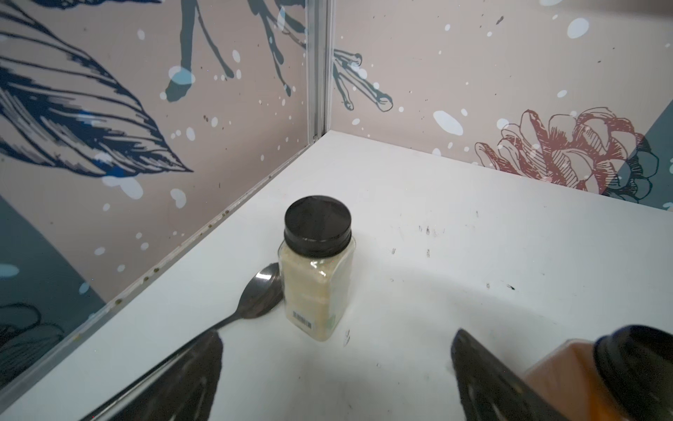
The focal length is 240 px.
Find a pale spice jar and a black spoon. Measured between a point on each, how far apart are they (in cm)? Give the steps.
Pale spice jar: pixel (316, 277), depth ~ 14.7 cm
Black spoon: pixel (262, 291), depth ~ 20.5 cm
Offset across the image ~ 5.9 cm
Depth offset = 20.5 - 14.7 = 5.8 cm
Distance = sqrt(offset across the image**2 + depth offset**2) = sqrt(5.9**2 + 5.8**2) = 8.3 cm
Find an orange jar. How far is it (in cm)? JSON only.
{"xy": [583, 375], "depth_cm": 10.8}
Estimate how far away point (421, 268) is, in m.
0.256
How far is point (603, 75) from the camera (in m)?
0.354
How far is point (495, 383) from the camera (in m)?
0.070
